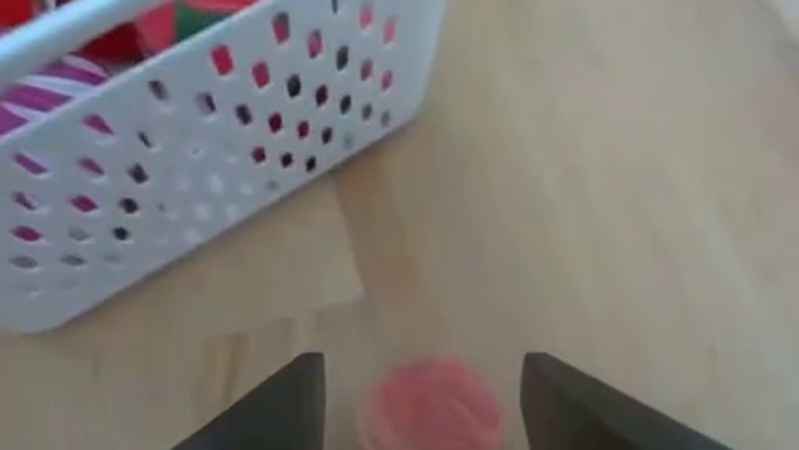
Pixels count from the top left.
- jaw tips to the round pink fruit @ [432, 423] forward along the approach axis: 2cm
